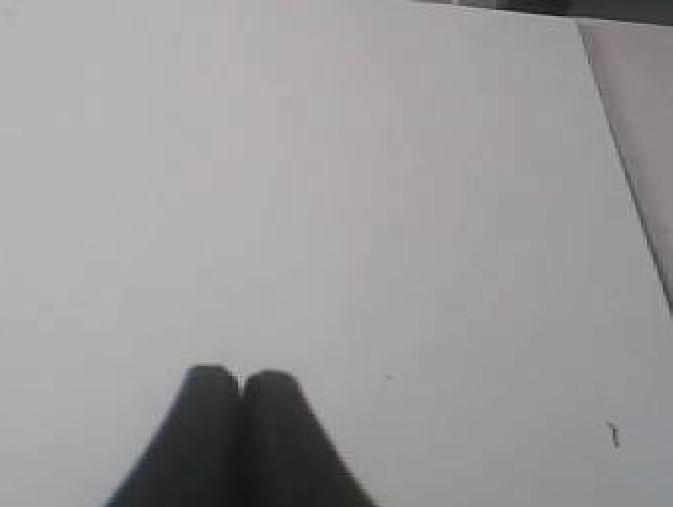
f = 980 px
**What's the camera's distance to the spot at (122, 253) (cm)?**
53

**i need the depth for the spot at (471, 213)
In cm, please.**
59

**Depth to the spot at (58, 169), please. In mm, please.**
557

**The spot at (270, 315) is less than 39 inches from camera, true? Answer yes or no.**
yes

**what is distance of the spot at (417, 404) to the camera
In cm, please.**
50

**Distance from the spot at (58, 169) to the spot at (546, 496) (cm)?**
31

